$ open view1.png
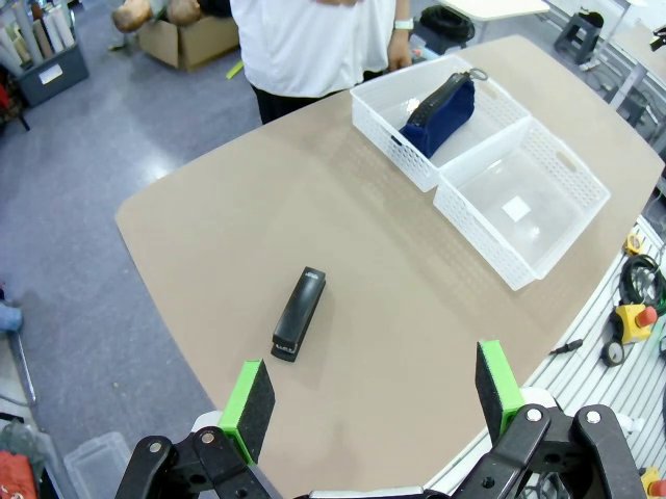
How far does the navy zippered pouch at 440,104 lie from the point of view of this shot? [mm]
573 mm.
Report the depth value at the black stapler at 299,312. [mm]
About 446 mm from the camera.
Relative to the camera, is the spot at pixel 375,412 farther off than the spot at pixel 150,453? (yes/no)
yes
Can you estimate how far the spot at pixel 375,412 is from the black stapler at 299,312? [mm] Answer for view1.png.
About 158 mm, straight-line.
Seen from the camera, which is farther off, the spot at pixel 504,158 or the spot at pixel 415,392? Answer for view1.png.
I'd go with the spot at pixel 504,158.
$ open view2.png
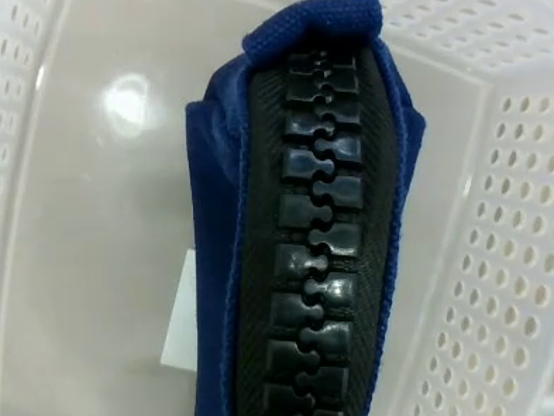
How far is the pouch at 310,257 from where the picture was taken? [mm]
Estimated at 75 mm.
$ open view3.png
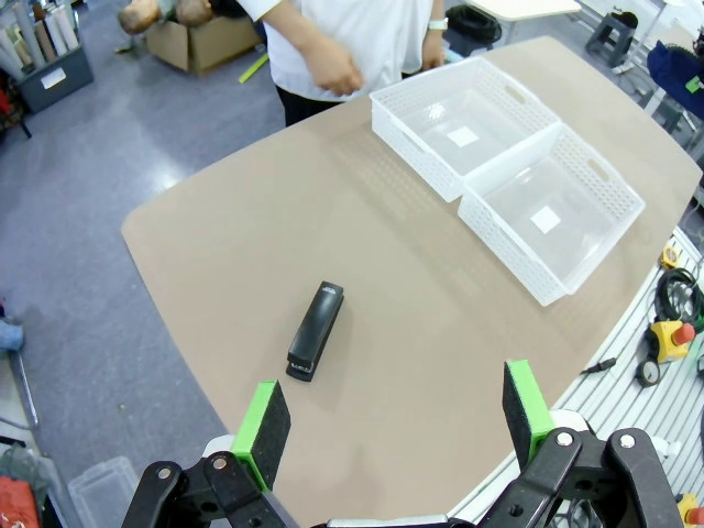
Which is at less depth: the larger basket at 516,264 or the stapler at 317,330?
The stapler is nearer the lens.
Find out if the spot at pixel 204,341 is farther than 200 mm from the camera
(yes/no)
yes
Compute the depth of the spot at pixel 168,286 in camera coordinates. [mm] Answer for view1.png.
About 495 mm.
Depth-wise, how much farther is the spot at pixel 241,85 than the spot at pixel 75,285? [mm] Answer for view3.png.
by 628 mm
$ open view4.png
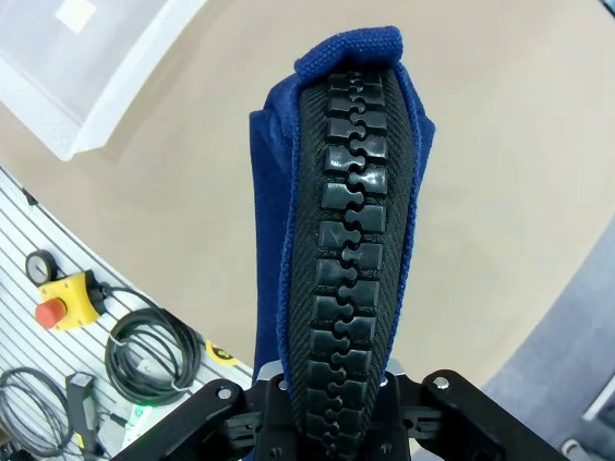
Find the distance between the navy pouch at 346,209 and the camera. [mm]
The depth is 76 mm.
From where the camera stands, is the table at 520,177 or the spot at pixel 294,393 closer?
The spot at pixel 294,393 is in front.
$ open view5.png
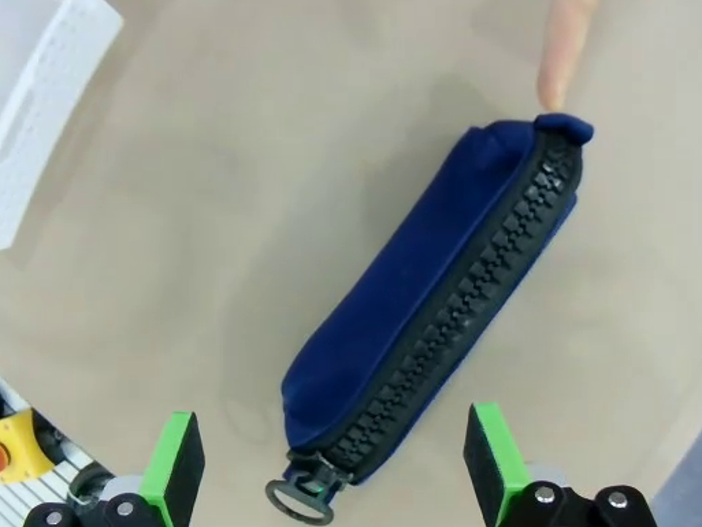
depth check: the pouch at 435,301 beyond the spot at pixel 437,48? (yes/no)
no
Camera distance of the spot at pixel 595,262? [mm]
That's 281 mm.
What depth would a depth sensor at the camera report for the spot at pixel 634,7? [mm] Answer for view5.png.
It's 266 mm away.
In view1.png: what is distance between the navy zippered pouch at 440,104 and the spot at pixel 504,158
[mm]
Approximately 185 mm.
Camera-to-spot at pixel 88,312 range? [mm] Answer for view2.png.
196 mm.
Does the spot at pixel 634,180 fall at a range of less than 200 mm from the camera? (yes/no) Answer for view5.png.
no
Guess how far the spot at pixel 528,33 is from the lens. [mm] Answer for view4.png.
That's 341 mm.
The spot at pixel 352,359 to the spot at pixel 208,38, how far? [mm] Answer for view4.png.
I'd say 365 mm.
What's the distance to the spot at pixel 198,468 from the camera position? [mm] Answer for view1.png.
Depth: 88 mm.
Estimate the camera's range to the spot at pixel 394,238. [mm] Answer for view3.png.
Approximately 566 mm.
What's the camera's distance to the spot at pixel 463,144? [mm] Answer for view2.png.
The spot at pixel 463,144 sits about 219 mm away.
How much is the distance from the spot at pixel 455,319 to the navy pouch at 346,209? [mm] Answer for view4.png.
roughly 372 mm
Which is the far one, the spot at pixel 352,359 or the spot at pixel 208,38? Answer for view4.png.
It's the spot at pixel 208,38.
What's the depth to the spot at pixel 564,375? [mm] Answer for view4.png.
Looks like 1372 mm.
